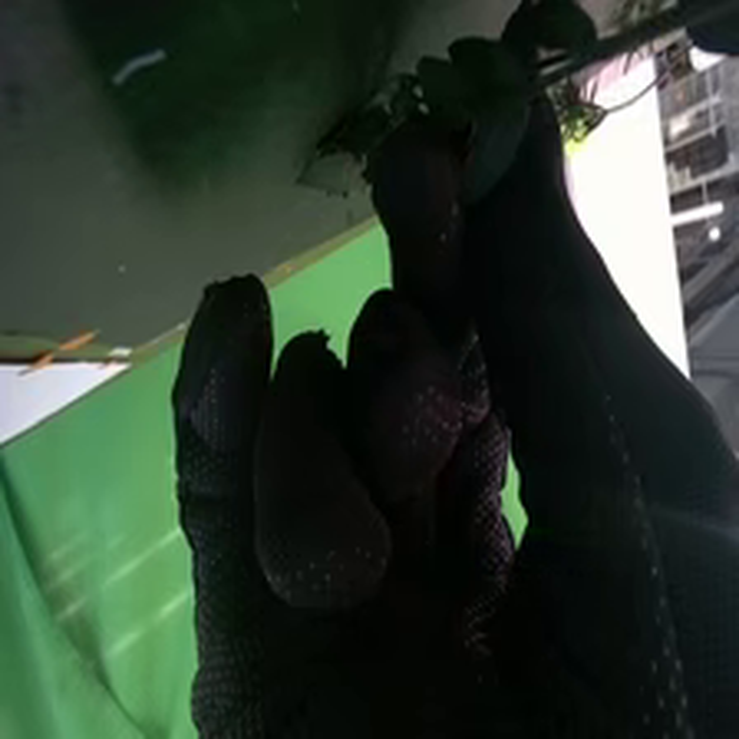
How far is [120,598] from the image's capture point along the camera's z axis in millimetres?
1106

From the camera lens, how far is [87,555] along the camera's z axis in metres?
1.06

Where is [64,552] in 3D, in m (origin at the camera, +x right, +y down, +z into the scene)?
(-0.869, 0.294, 1.040)

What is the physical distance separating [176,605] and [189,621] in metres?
0.05

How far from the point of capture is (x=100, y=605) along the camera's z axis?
3.552 ft

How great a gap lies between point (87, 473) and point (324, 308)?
29.18 inches

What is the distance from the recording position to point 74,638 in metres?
1.06

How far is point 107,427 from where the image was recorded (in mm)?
1079

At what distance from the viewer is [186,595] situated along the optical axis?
1195 mm

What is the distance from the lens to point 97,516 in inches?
42.23

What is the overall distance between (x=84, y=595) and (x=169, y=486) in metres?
0.27

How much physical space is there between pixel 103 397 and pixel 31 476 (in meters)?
0.20

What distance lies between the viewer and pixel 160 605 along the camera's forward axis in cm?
115.8

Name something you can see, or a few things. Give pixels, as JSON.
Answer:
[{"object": "leafy green sprig", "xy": [483, 80]}]

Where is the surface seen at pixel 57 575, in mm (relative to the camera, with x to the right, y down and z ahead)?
(-883, 329, 1034)
